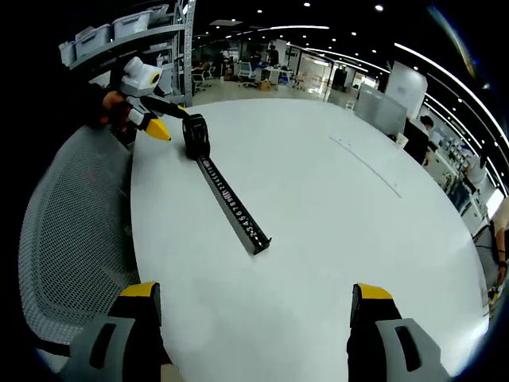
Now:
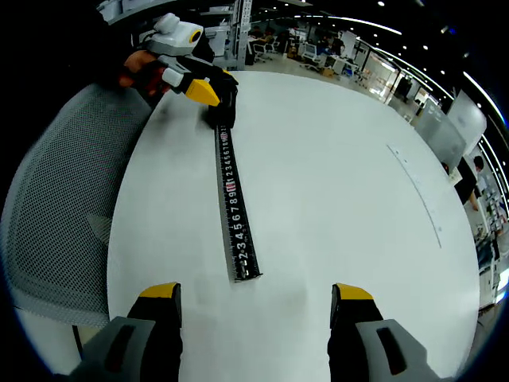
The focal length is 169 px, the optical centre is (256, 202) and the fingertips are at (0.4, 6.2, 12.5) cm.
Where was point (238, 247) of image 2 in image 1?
[247, 230]
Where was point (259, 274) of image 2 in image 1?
[268, 240]
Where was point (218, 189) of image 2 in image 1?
[217, 199]
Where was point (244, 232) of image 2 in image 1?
[248, 220]
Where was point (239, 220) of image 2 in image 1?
[242, 214]
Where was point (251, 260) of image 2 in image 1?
[260, 234]
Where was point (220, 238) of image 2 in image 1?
[231, 230]
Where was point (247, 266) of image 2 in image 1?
[258, 239]
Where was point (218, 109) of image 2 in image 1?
[196, 143]
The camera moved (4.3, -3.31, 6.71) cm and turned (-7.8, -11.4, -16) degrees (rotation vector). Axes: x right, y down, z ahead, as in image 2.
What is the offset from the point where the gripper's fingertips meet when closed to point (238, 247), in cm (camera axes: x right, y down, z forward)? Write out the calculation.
In image 1: (247, 230)
Lens distortion: small
With the camera's turn undone = (247, 230) rotated by (7.8, 11.4, 16) degrees = (276, 208)
Shift in y = 208 - 247 = -39 px
Pixels from centre = 208 - 202 = 6 px
Depth = (focal length * move down - pixels from centre * move ahead) / shift = (169 * (-3.31) - 6 * 6.71) / (-39) = (-559.39 - 40.26) / (-39) = -599.65 / (-39) = 15.4 cm
Right of the camera = (x - centre x) * depth / focal length = (238 - 256) * 15.4 / 169 = -1.6 cm
Down from the camera = (y - centre y) * depth / focal length = (247 - 202) * 15.4 / 169 = 4.1 cm
From the fingertips = (right, down, depth) - fingertips = (-1.6, 4.1, 15.4) - (0.4, 6.2, 12.5) = (-2.0, -2.1, 2.9) cm
Between the fingers? no
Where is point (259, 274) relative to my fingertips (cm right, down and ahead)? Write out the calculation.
In image 1: (268, 240)
Lens distortion: small
With the camera's turn undone = (268, 240) rotated by (7.8, 11.4, 16) degrees = (294, 224)
Shift in y = 224 - 274 = -50 px
Pixels from centre = 224 - 202 = 22 px
Depth = (focal length * move down - pixels from centre * move ahead) / shift = (169 * (-3.31) - 22 * 6.71) / (-50) = (-559.39 - 147.62) / (-50) = -707.01 / (-50) = 14.1 cm
Right of the camera ~ 0.3 cm
Down from the camera ~ 6.4 cm
From the fingertips = (right, down, depth) - fingertips = (0.3, 6.4, 14.1) - (0.4, 6.2, 12.5) = (-0.1, 0.2, 1.6) cm
Between the fingers? no
